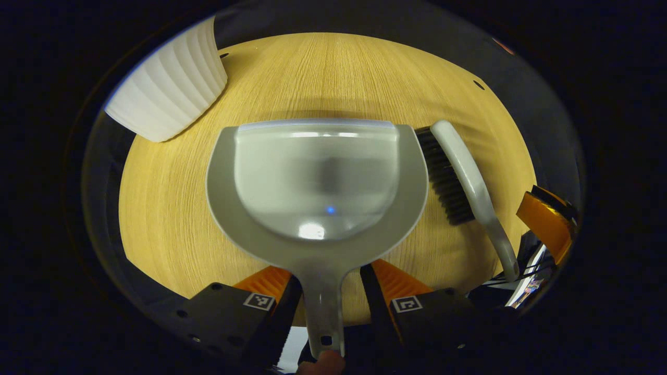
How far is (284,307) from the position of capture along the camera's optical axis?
64mm

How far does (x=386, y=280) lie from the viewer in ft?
0.28

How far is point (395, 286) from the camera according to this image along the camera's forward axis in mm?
77

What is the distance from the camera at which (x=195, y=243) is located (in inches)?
5.08

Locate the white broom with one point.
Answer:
(464,172)

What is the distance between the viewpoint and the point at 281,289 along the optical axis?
7.7 centimetres

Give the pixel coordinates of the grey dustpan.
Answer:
(318, 172)

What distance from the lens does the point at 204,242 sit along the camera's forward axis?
5.13 inches

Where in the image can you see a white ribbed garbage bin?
(167,88)

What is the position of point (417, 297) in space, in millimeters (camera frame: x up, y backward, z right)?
(-61, -59, 42)

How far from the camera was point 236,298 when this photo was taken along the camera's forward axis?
56 millimetres

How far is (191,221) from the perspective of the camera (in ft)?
0.44
